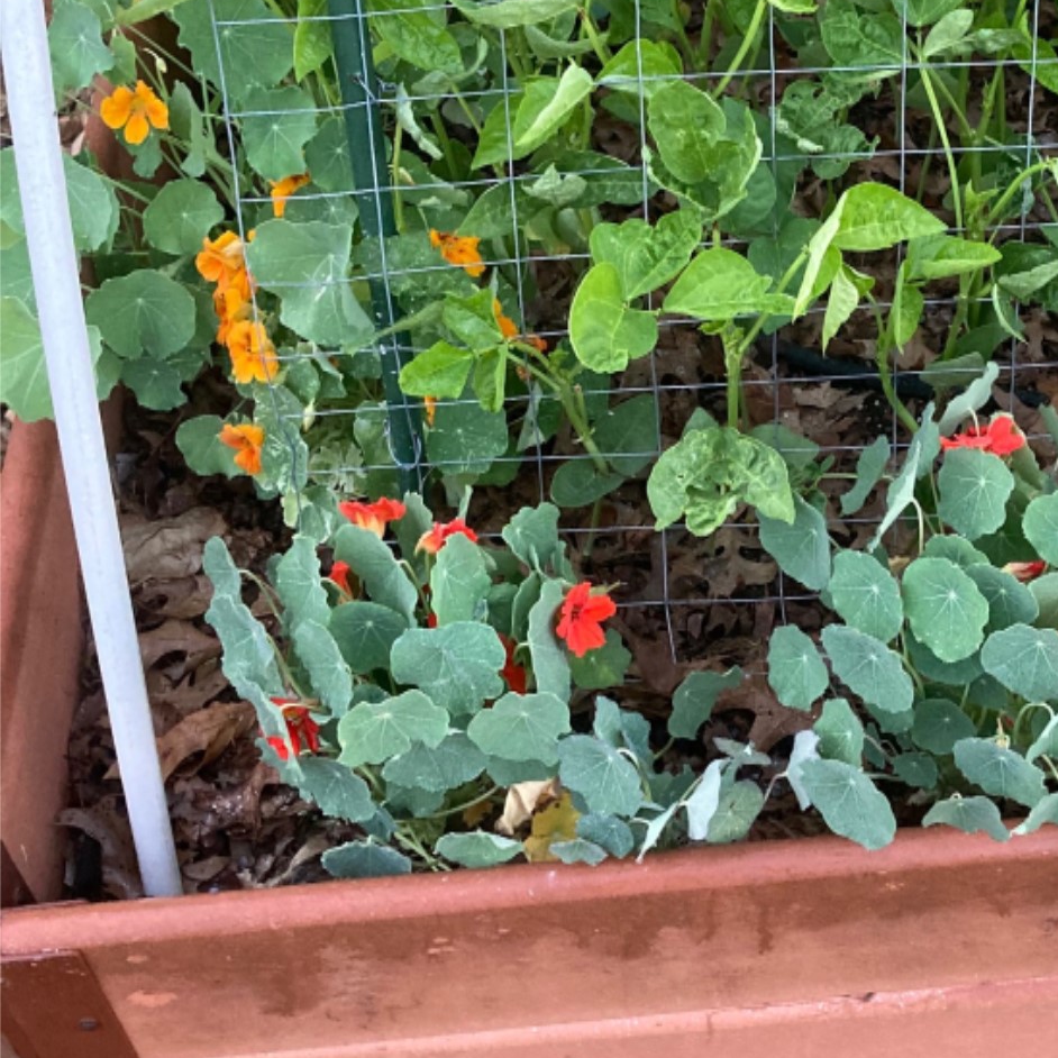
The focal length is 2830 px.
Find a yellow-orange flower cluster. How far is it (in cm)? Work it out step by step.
Location: (237, 309)
Endpoints: (217, 237), (261, 382)
Size in the image = sqrt((261 - 217)**2 + (382 - 237)**2) = 152 px
Physical size ~ 11.6 cm
Distance from the camera = focal length * physical size / size in the image = 2830 * 11.6 / 152 = 216.0 cm
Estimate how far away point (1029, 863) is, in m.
2.052
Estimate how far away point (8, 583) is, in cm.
220.7
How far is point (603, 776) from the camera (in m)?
2.028
